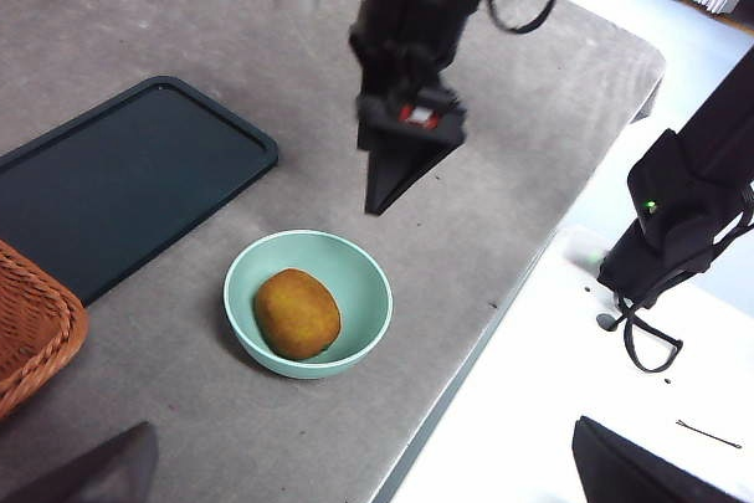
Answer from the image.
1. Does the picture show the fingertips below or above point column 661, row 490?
above
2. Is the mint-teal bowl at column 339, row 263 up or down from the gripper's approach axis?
down
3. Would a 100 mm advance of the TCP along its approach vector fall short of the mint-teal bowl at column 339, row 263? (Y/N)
Y
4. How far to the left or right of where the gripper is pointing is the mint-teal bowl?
23 mm left
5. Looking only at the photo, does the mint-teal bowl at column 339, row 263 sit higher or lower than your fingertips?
higher
